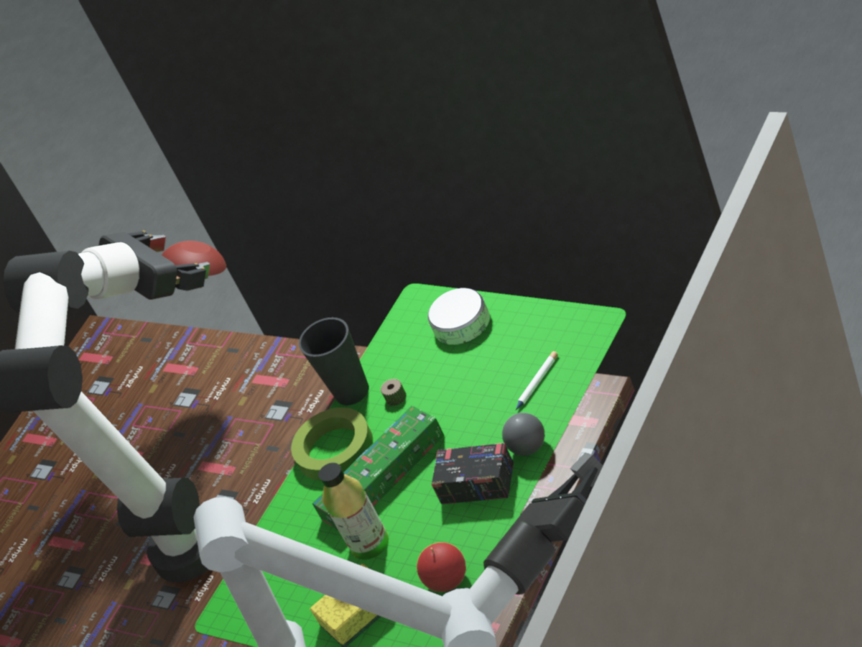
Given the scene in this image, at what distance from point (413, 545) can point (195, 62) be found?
0.922 meters

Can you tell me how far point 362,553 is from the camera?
2479 millimetres

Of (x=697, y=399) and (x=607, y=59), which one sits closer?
(x=697, y=399)

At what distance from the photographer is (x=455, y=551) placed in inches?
93.84

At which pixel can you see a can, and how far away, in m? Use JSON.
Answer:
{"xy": [458, 316], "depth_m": 2.703}

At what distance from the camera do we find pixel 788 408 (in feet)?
7.167

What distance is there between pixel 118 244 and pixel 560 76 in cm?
65.0

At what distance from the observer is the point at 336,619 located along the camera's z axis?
2.381 metres

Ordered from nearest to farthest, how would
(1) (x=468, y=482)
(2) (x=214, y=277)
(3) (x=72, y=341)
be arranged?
(1) (x=468, y=482), (3) (x=72, y=341), (2) (x=214, y=277)

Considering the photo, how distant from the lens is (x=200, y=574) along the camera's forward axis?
255.9cm

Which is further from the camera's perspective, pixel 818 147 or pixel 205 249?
pixel 818 147

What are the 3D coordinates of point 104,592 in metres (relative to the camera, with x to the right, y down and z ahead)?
(-0.443, 0.365, 2.602)

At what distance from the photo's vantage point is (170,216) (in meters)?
4.814

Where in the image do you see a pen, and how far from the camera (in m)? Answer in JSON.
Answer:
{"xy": [536, 379], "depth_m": 2.602}

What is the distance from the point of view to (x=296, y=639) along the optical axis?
2.288 metres

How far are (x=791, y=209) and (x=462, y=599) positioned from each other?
56.7 cm

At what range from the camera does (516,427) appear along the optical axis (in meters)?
2.486

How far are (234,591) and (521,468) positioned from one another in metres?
0.485

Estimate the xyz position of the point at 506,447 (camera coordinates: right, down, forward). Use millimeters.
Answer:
(99, 162, 2499)
